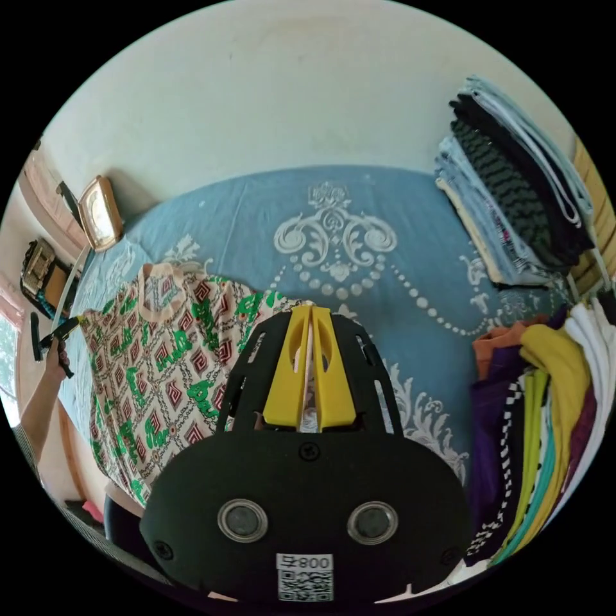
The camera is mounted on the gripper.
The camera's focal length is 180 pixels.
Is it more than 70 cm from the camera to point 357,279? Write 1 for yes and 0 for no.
0

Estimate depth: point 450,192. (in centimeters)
30.0 cm

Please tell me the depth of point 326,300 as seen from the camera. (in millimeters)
270 mm

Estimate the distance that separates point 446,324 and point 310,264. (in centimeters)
24.6 cm

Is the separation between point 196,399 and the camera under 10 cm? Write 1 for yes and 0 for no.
0

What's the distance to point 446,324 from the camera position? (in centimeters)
23.3 cm

